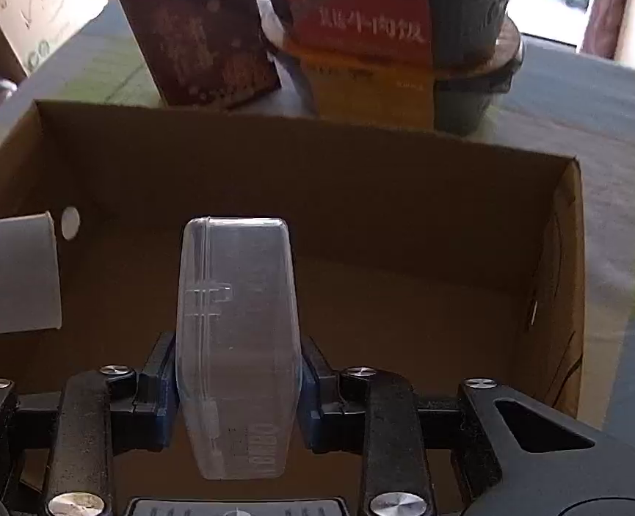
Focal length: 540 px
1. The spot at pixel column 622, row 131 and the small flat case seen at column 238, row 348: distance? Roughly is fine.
18 inches
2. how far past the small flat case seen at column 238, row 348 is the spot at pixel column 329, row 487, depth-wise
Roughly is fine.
7 inches
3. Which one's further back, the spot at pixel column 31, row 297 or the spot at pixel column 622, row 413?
the spot at pixel column 622, row 413
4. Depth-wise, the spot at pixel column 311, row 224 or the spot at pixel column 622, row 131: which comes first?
the spot at pixel column 311, row 224
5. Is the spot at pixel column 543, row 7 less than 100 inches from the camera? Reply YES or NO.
YES
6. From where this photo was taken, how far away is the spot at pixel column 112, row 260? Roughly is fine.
16 inches
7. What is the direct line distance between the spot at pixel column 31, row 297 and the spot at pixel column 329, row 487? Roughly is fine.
8 inches
